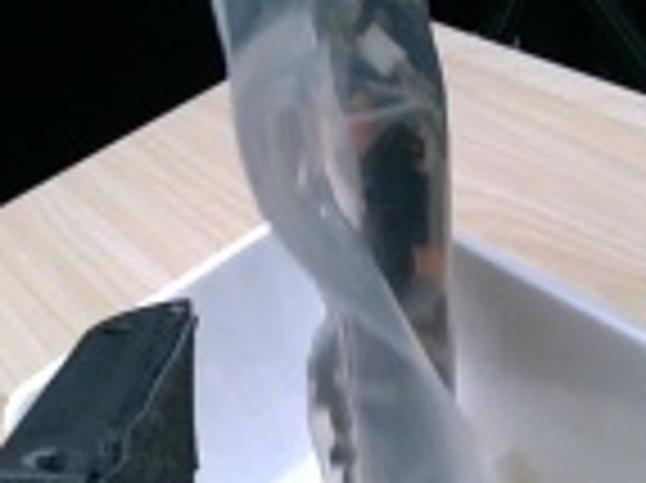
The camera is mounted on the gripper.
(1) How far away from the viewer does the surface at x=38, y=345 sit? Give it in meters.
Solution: 0.423 m.
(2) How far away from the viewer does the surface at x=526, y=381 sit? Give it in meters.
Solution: 0.269 m.
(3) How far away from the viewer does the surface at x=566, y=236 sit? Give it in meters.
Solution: 0.398 m.
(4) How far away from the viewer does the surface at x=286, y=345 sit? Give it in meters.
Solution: 0.307 m.
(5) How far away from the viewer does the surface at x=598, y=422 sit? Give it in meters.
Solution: 0.251 m.
